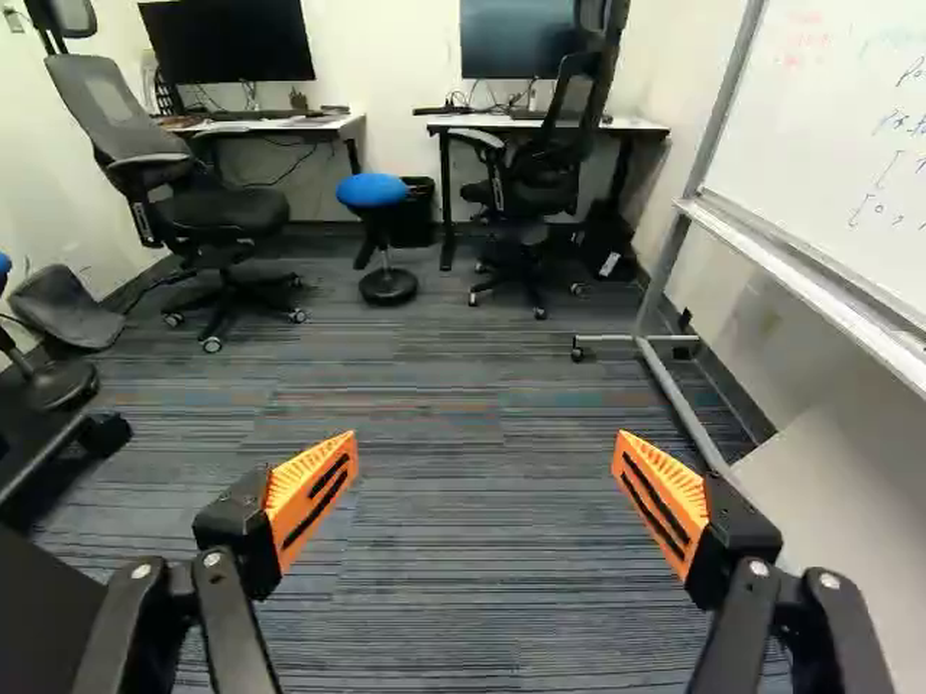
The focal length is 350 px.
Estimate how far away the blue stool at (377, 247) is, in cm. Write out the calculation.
True size ~ 60.5 cm
Edge pixels: (370, 174), (384, 303)
Size in pixels = sqrt((384 - 370)**2 + (303 - 174)**2) = 130 px
Depth = focal length * true size / size in pixels = 350 * 60.5 / 130 = 162.9 cm
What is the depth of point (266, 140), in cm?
222.9
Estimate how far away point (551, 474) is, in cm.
112.5
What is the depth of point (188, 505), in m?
1.04
